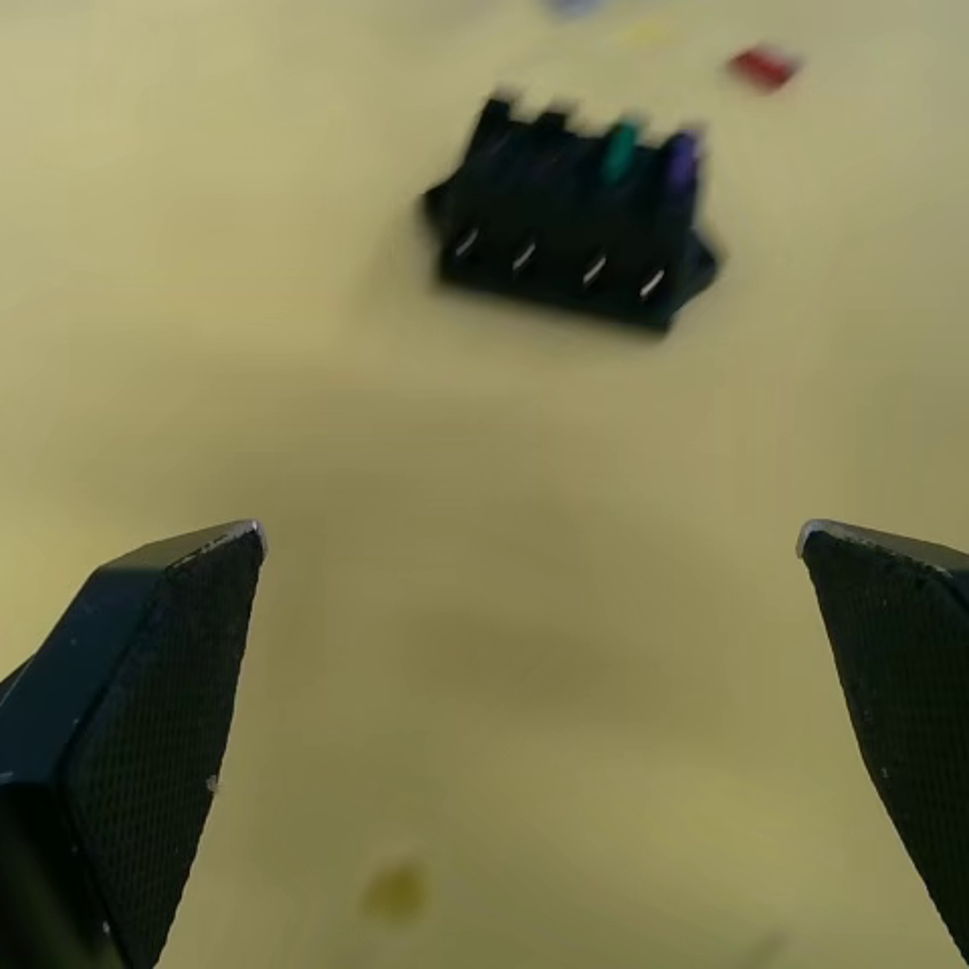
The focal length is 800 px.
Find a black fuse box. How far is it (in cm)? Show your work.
Location: (558, 217)
Endpoints: (432, 188), (698, 235)
Span in the image = sqrt((698 - 432)^2 + (235 - 188)^2) = 270 px
Real span ≈ 7.0 cm
Depth = focal length * real span / span in the image = 800 * 7.0 / 270 = 20.7 cm
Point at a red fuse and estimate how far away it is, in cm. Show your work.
Location: (764, 65)
Endpoints: (738, 54), (789, 78)
Span in the image = sqrt((789 - 738)^2 + (78 - 54)^2) = 56 px
Real span ≈ 1.9 cm
Depth = focal length * real span / span in the image = 800 * 1.9 / 56 = 27.1 cm
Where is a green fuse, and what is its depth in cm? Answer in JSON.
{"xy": [624, 136], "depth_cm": 19.2}
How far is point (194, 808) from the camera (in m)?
0.078
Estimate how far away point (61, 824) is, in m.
0.057
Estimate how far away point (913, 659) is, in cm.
7.8
